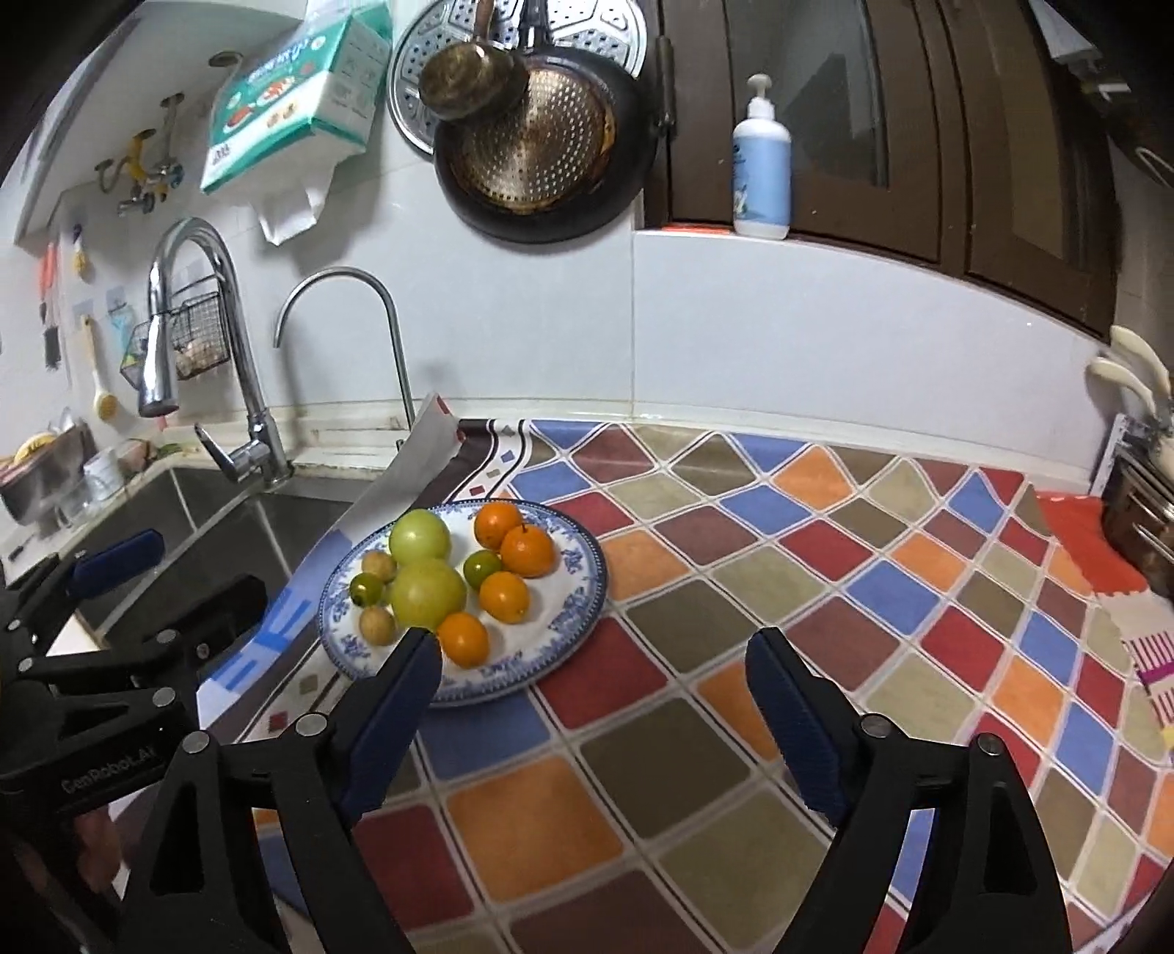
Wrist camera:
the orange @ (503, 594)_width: 0.034 meters
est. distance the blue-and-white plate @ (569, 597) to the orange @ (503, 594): 0.047 meters
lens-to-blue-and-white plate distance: 0.309 meters
